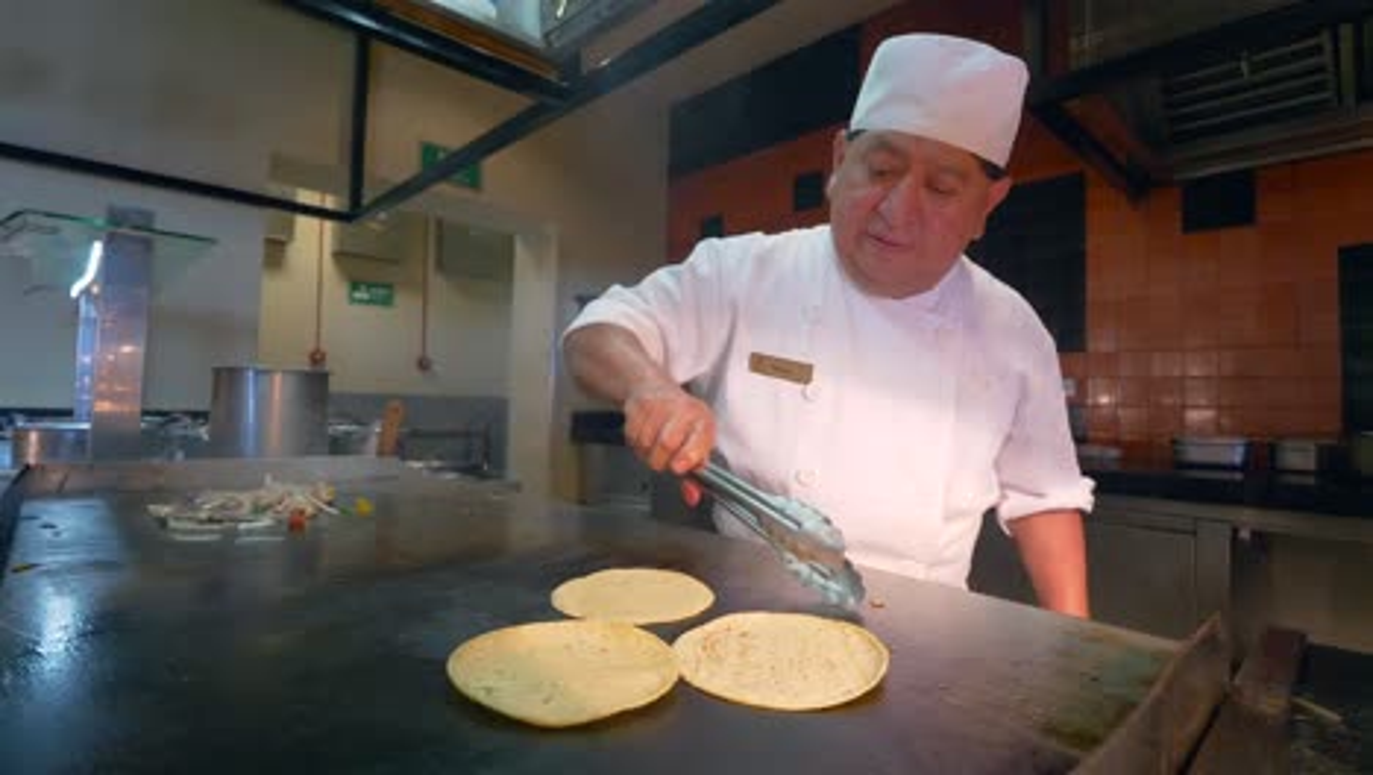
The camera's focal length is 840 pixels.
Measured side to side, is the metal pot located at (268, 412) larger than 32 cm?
no
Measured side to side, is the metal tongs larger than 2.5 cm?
yes
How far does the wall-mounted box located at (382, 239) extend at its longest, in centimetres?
37.7 cm
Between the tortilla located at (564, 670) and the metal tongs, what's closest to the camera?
the tortilla
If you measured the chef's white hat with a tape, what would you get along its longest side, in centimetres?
19.9 cm
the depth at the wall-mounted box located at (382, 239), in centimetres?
357.6 cm
